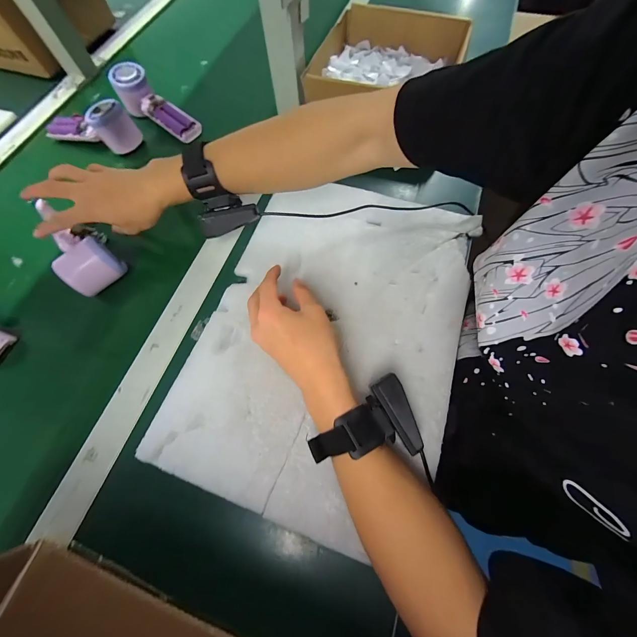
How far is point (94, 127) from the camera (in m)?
0.442
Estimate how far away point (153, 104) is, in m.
0.466
